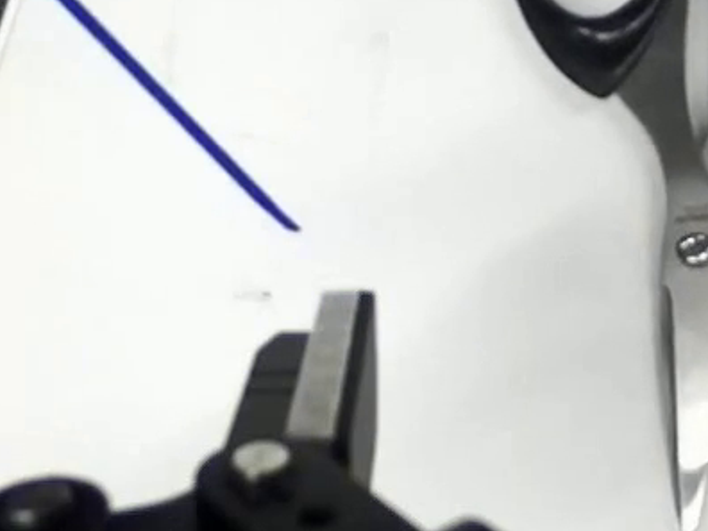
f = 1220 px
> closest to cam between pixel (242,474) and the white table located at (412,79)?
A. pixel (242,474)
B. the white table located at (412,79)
A
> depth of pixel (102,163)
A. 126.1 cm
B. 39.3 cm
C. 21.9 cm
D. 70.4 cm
C
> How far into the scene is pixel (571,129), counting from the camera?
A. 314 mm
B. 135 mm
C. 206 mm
C
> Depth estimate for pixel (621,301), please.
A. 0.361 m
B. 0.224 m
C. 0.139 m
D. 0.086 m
B
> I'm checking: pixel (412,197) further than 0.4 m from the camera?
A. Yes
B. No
B
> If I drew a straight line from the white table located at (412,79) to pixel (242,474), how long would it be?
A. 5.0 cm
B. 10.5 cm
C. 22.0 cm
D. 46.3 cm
B
